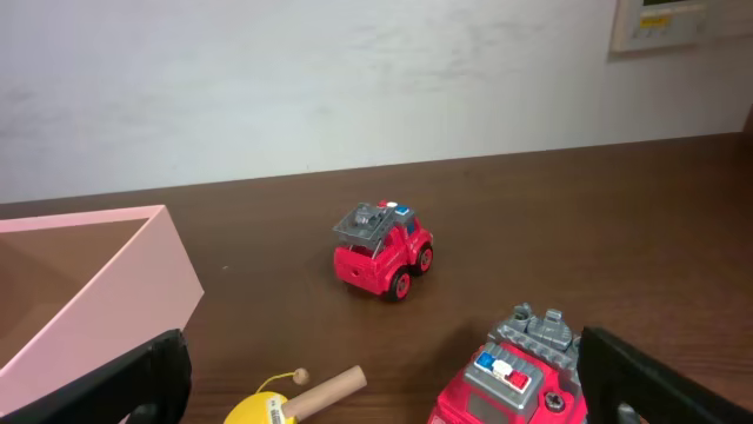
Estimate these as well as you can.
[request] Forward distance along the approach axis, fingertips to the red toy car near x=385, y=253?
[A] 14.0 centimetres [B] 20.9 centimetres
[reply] [B]
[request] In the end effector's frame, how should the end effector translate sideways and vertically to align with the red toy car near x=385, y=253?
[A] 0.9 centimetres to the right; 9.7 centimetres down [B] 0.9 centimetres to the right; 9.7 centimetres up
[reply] [A]
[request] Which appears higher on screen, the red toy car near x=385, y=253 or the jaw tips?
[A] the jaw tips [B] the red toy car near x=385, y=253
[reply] [B]
